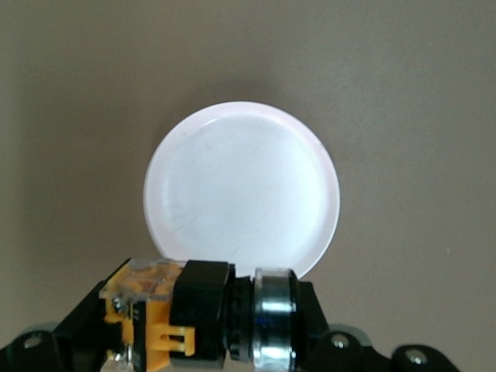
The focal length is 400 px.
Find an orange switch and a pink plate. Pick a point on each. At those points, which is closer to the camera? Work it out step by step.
Orange switch: at (195, 317), depth ≈ 12.5 cm
Pink plate: at (242, 184), depth ≈ 38.9 cm
Comparison: 12.5 < 38.9
Closer to the camera: orange switch
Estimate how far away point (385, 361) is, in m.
0.109
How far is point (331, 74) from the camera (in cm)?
37.6
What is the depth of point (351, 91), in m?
0.374
